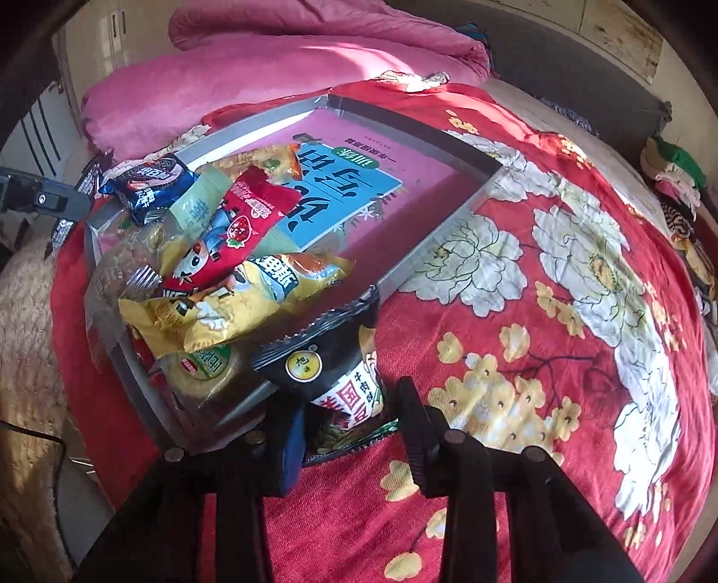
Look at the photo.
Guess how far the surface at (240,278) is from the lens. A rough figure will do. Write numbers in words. Ninety-one millimetres
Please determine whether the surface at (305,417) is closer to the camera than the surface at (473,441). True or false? False
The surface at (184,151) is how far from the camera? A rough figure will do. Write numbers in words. One hundred eighty-four millimetres
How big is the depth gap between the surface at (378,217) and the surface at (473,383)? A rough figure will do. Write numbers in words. Fifty-five millimetres
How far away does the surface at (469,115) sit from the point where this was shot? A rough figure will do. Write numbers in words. Three hundred twenty-four millimetres
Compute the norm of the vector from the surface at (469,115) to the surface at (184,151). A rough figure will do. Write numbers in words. Four hundred millimetres
